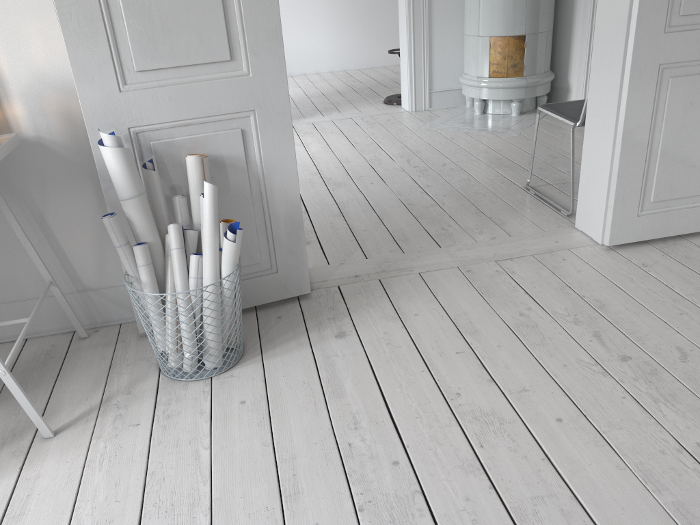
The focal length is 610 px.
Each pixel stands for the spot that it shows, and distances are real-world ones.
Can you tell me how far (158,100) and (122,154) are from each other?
226 millimetres

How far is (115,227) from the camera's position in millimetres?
1894

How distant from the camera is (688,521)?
4.52 ft

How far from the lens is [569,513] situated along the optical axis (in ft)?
4.68

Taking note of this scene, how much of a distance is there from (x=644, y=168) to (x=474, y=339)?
1094 mm

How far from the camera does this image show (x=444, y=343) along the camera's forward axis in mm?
2090

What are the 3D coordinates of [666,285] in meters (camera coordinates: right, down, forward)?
(1.23, 0.10, 2.35)

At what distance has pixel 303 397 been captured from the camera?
1.88 metres

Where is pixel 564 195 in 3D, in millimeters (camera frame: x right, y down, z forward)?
(1162, -349, 3277)

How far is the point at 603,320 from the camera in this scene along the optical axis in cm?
216

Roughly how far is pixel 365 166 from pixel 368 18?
4.38 meters

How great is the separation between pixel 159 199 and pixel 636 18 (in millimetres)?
1833

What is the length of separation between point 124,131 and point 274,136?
1.62ft

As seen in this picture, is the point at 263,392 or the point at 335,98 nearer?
the point at 263,392

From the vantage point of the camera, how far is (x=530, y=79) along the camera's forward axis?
4820mm

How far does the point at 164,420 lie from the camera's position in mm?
1825

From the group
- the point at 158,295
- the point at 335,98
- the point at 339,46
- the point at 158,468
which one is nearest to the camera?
the point at 158,468

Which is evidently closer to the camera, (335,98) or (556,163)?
(556,163)

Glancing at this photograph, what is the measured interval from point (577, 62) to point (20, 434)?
15.1 ft

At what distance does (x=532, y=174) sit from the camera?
3.63 metres

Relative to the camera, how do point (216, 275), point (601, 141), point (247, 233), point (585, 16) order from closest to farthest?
point (216, 275) → point (247, 233) → point (601, 141) → point (585, 16)

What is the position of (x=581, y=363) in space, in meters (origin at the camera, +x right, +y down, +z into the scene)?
(0.74, 0.33, 1.94)
